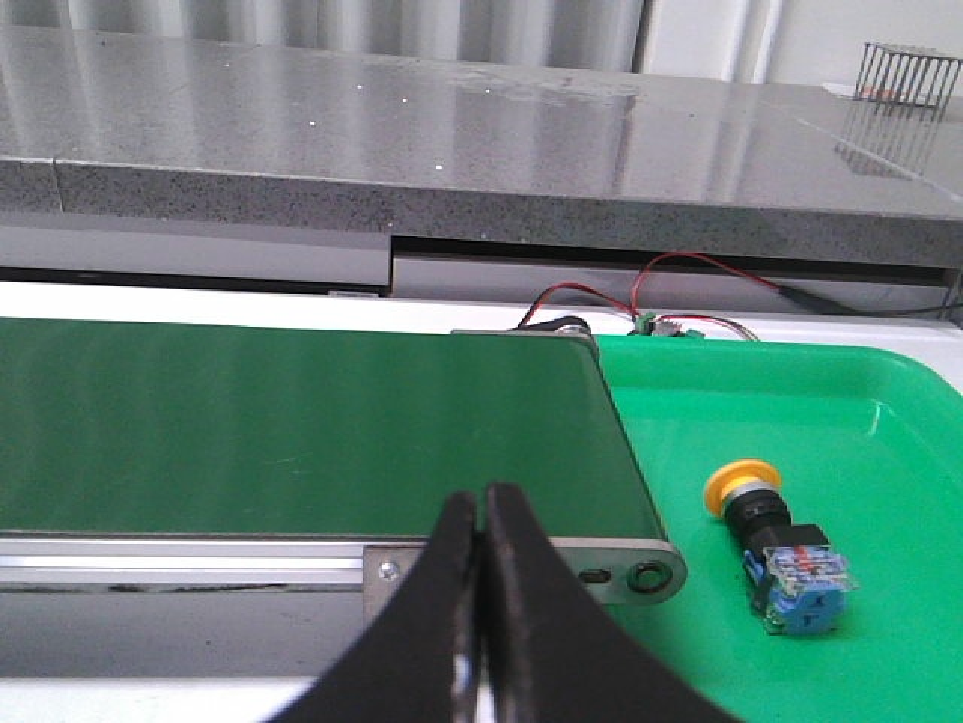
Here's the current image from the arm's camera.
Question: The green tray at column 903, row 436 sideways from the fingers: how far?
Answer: Probably 25.1 cm right.

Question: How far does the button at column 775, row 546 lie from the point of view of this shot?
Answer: About 32.0 cm from the camera.

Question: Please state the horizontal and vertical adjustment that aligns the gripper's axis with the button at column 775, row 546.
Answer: The gripper should go 12.4 cm right and 12.3 cm down.

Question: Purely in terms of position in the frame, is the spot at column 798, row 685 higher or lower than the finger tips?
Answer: In the frame, the spot at column 798, row 685 appears lower than the finger tips.

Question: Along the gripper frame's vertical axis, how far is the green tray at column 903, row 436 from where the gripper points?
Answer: It's 13.8 cm down in the gripper's frame.

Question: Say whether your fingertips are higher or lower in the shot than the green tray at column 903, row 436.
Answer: The fingertips are lower in the shot.

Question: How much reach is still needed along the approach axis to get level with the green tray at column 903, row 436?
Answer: That'd be 30.5 cm.

